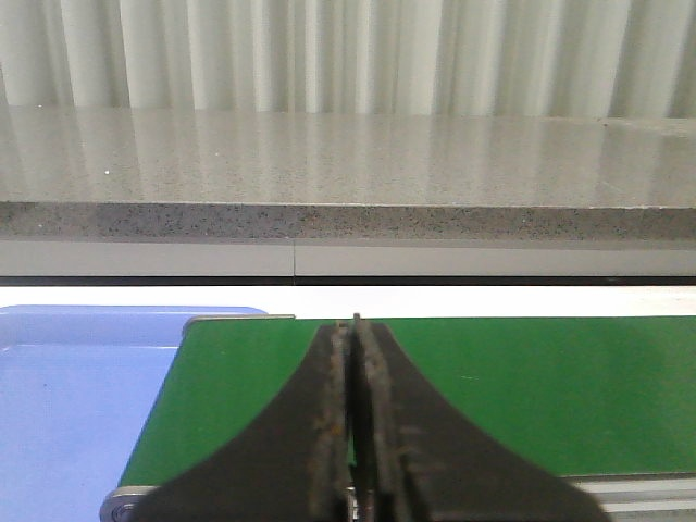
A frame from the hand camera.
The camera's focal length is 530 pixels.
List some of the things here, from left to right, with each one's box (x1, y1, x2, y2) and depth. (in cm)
blue plastic panel: [0, 307, 263, 522], 42.3 cm
green board: [120, 316, 696, 486], 31.8 cm

